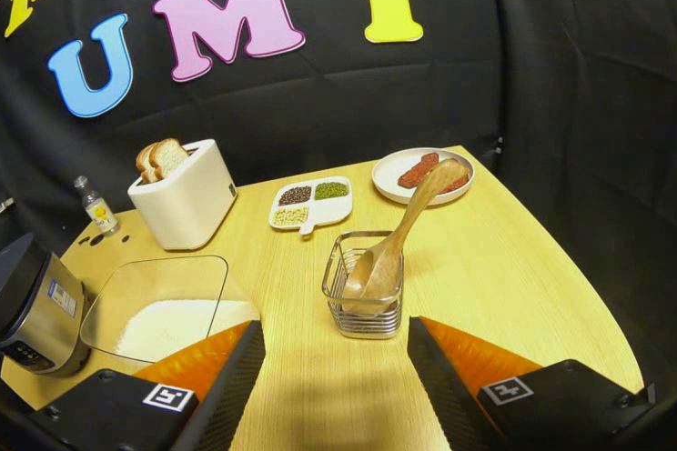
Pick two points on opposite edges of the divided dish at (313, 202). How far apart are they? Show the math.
True size ≈ 16.0 cm
Edge pixels: (269, 214), (352, 200)
Apparent size = √((352 − 269)² + (214 − 200)²) = 84 px
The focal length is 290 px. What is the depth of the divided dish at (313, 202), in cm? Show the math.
Distance = focal length × true size / apparent size = 290 × 16.0 / 84 = 55.2 cm
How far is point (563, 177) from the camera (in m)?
0.668
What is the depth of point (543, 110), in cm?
65.4
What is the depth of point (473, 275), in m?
0.344
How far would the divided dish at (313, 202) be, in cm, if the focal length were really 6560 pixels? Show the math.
Distance = focal length × true size / apparent size = 6560 × 16.0 / 84 = 1249.5 cm
